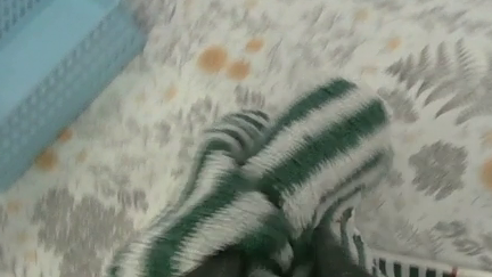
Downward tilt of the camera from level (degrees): 58°
